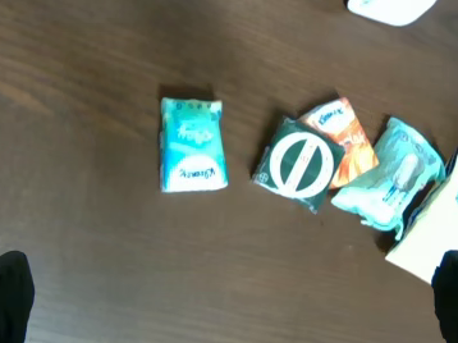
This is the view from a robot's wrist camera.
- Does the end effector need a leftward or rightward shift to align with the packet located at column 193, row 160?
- Left.
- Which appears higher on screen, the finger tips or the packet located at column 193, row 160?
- The packet located at column 193, row 160.
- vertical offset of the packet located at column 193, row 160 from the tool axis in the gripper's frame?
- 9.6 cm down.
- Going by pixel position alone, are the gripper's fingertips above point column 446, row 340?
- Yes.
